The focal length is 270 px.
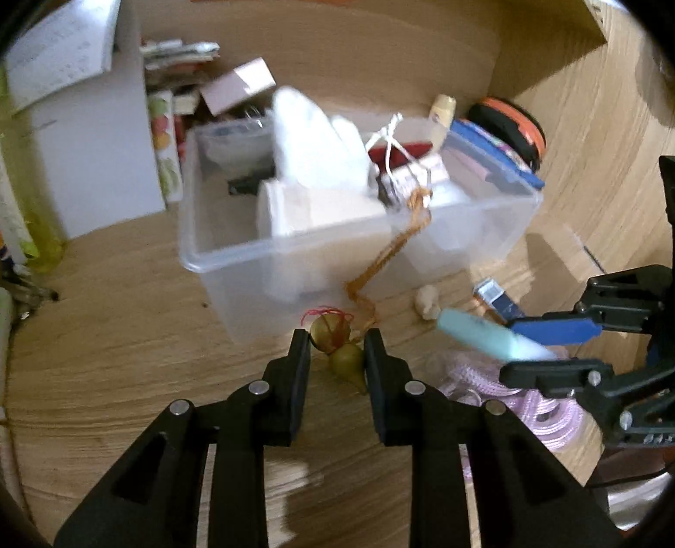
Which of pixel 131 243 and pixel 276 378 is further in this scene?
pixel 131 243

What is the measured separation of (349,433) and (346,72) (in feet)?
1.286

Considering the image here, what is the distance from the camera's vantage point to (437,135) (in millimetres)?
251

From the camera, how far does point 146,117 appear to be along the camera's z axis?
0.142 meters

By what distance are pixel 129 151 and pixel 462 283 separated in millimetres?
292

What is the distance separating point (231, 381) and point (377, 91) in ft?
1.314

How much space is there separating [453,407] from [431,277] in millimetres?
121

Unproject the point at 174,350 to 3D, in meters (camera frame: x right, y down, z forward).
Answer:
(-0.093, 0.044, 0.127)

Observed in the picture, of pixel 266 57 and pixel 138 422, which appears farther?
pixel 266 57

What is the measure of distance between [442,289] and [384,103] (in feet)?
1.042

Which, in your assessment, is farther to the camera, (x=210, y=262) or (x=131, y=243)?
(x=131, y=243)

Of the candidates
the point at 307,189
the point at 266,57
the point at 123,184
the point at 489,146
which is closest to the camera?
the point at 307,189

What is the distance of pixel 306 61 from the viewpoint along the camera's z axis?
25.6 centimetres

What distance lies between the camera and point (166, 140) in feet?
0.573

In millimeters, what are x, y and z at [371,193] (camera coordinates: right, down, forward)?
(20, -48, 153)

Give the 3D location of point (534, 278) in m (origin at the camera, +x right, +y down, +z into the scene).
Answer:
(0.196, 0.005, 0.212)

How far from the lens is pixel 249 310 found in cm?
11.6

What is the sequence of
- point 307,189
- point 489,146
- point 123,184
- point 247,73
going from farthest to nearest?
1. point 489,146
2. point 247,73
3. point 123,184
4. point 307,189

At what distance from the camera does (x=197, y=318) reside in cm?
14.4

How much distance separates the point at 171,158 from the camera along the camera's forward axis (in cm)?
18.8

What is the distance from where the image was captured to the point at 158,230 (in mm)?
188

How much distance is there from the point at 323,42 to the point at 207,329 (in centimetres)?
34.6

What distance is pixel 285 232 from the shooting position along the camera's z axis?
0.111 meters
